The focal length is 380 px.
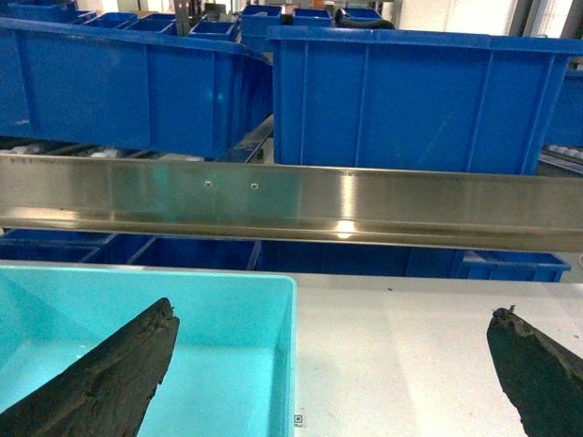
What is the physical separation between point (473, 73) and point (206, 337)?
415 millimetres

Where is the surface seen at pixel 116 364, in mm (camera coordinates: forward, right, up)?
(75, -35, -29)

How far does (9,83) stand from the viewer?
0.585m

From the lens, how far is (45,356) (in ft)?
1.336

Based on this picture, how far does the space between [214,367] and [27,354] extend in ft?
0.666

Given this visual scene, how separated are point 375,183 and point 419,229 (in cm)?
9.0

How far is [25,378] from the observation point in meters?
0.384

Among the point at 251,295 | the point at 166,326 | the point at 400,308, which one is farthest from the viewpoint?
the point at 400,308

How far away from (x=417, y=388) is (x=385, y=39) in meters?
0.371

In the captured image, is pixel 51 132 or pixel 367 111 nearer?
pixel 367 111

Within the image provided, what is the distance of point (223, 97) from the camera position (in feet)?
1.872

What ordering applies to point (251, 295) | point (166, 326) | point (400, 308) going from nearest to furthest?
1. point (166, 326)
2. point (251, 295)
3. point (400, 308)

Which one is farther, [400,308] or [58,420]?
[400,308]

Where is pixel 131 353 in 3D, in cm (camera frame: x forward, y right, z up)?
(7.9, -3.3, -2.8)

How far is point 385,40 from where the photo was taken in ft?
1.322

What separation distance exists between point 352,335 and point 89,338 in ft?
0.990

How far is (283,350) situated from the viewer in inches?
14.91

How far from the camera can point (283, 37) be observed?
406 mm

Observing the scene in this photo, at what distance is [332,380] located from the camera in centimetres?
39.6

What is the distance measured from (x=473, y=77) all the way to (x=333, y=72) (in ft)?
0.506

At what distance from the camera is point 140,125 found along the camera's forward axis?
0.598 m

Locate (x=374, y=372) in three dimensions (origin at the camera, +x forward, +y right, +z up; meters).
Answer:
(0.407, 0.090, -0.168)
